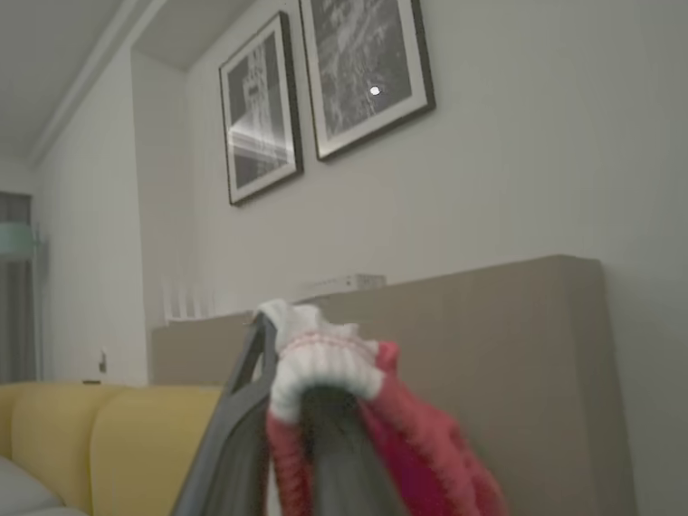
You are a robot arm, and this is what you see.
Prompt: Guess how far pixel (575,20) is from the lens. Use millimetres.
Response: Its depth is about 1032 mm.

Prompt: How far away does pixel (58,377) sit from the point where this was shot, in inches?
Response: Maybe 97.7 in.

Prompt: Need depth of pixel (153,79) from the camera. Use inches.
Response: I'd estimate 77.8 in.

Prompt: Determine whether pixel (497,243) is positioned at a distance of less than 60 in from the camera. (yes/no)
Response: yes

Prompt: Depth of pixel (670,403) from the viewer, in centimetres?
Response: Estimated at 86.0 cm.

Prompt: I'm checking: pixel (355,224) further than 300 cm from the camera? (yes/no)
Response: no

